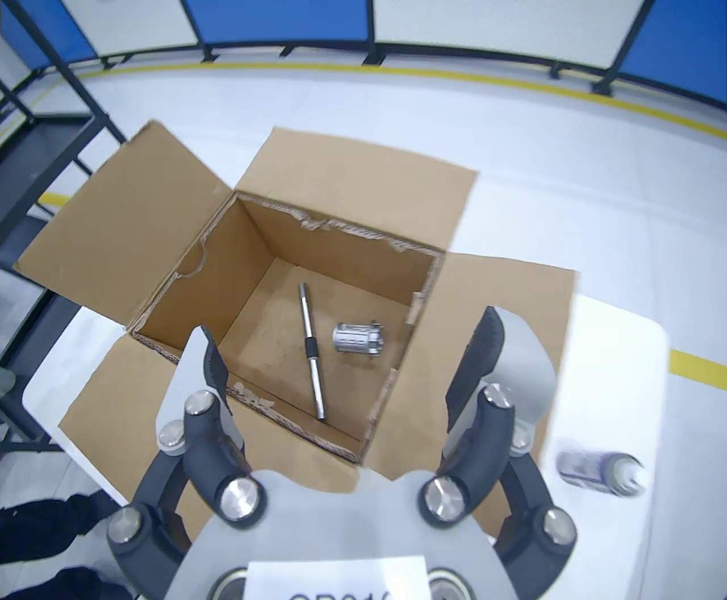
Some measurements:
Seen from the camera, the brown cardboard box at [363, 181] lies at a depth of 35.8 centimeters.
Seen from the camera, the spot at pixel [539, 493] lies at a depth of 7.9 centimeters.
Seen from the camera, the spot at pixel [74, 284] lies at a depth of 28.9 centimeters.
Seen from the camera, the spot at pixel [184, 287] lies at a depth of 37.1 centimeters.
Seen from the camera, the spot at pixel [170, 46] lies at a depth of 197.1 centimeters.
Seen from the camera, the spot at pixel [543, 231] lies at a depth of 117.1 centimeters.
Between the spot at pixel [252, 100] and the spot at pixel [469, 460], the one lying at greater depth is the spot at pixel [252, 100].
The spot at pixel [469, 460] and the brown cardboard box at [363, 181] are 35.0 centimeters apart.
